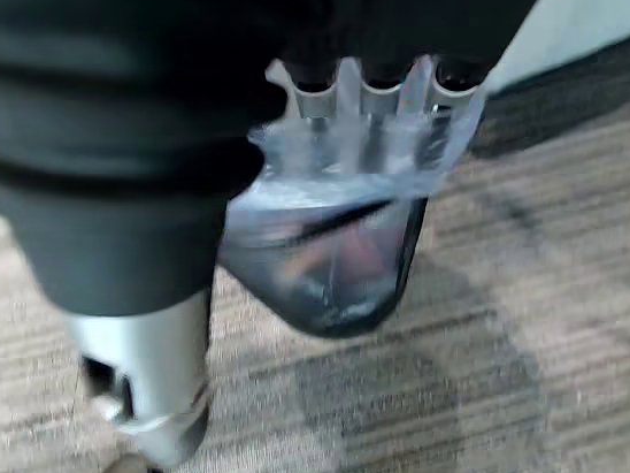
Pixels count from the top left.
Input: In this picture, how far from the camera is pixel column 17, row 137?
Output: Estimated at 0.085 metres.
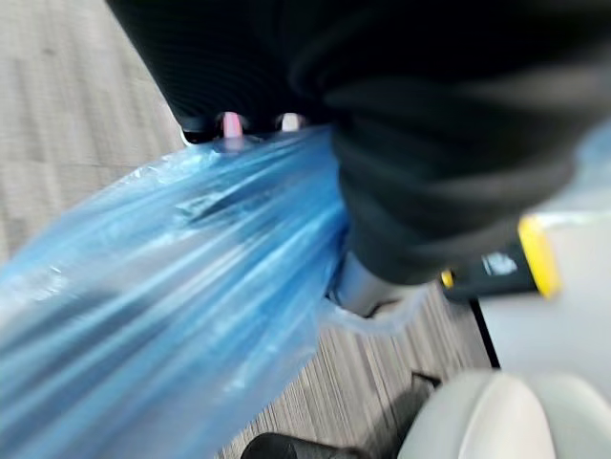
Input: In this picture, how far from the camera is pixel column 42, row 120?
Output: Estimated at 0.550 metres.
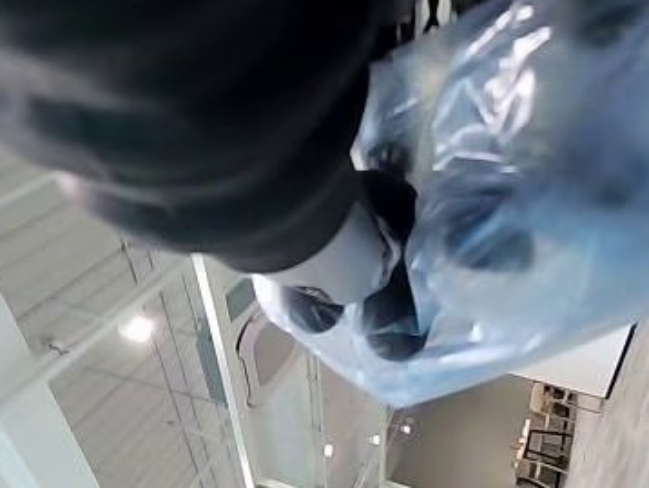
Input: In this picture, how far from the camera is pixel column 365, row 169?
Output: Estimated at 0.109 metres.
